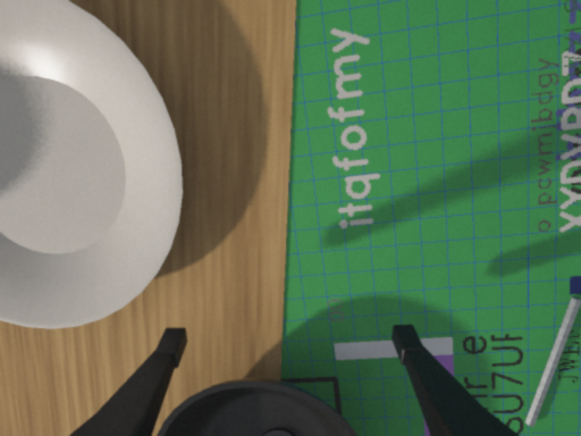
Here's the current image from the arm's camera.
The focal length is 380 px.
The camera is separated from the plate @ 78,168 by 18.0 cm.
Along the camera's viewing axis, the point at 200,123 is 17.3 cm out.
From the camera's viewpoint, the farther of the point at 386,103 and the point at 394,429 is the point at 394,429.
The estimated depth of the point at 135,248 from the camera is 17.5 cm.
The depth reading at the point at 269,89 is 16.6 cm.
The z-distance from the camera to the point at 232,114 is 17.0 cm.
